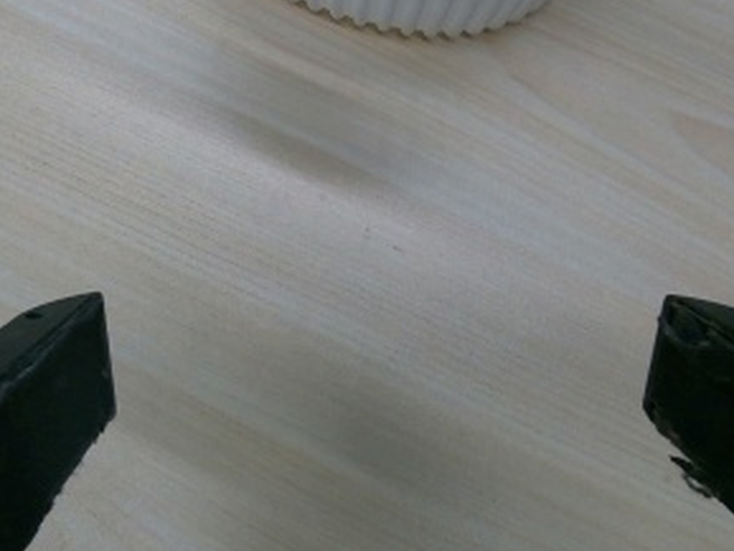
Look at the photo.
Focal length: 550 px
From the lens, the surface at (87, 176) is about 15.6 cm away.
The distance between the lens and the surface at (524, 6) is 17.7 cm.
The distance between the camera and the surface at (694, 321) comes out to 8.2 cm.
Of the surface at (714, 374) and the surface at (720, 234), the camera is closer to the surface at (714, 374).
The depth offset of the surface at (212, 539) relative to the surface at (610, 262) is -3.5 cm.
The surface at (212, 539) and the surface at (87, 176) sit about 10.7 cm from each other.
